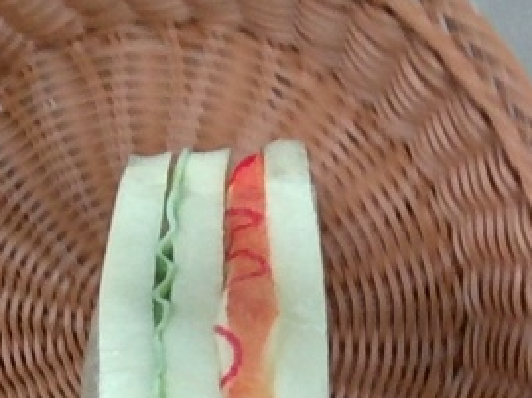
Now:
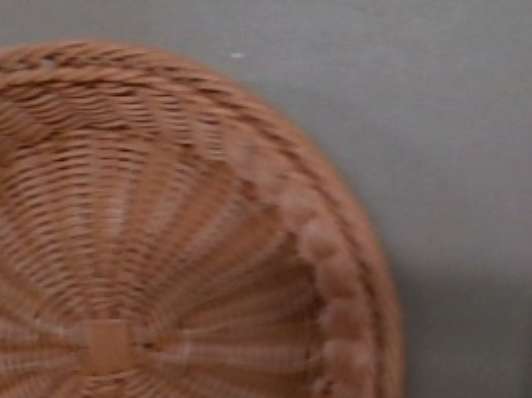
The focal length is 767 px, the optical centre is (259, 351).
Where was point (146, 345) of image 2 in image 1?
hidden
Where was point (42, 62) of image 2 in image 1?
out of view
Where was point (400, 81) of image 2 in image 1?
out of view
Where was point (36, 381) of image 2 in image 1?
[45, 338]
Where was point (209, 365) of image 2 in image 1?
hidden
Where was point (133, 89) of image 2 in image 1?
[350, 3]
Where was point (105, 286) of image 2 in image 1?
hidden
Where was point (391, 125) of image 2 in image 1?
out of view
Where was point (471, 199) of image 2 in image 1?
out of view
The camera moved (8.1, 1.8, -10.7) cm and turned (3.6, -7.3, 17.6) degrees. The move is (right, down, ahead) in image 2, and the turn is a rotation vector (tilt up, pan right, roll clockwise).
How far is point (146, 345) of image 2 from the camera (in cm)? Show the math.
Match in image 1: hidden, so can't triangulate
Estimated depth ≈ 40.6 cm
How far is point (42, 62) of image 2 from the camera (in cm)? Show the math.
Match in image 1: out of view, so can't triangulate
Estimated depth ≈ 32.8 cm
